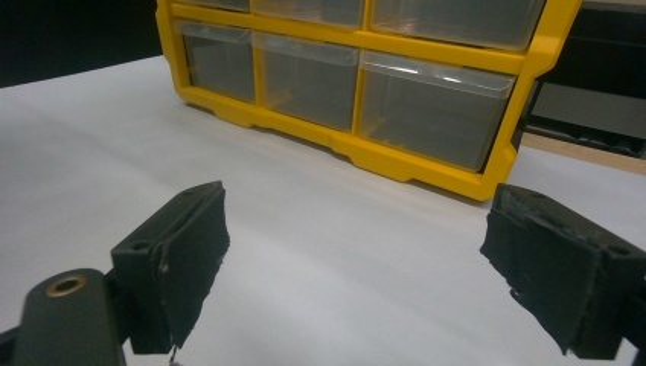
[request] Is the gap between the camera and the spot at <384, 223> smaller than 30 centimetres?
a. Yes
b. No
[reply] a
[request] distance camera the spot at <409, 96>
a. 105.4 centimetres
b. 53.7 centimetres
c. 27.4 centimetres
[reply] c
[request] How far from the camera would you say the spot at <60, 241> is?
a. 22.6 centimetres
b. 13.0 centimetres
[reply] a
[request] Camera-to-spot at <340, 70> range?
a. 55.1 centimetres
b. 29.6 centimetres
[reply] b
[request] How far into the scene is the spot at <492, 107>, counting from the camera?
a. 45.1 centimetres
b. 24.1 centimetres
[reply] b
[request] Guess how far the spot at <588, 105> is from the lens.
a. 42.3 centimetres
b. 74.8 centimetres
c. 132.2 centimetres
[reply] c
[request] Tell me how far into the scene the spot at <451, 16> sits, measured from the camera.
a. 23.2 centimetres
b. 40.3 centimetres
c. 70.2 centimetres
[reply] a
